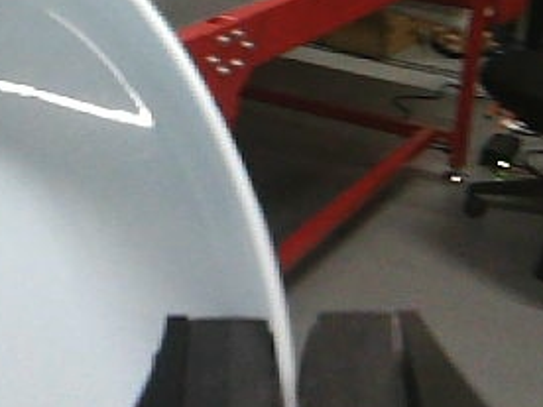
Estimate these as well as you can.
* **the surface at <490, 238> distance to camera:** 97.8in
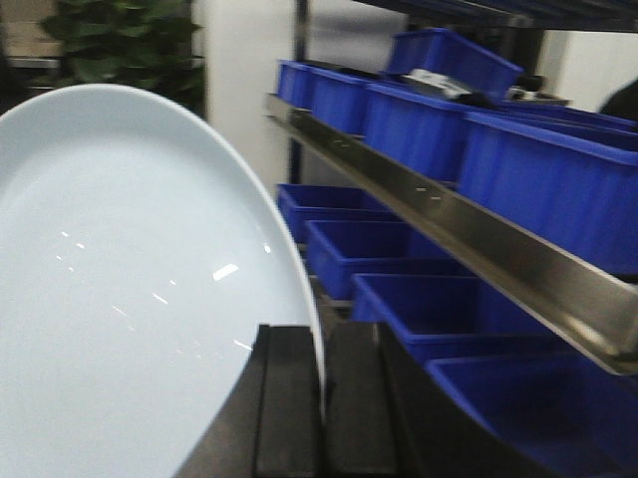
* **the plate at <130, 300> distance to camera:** 7.1in
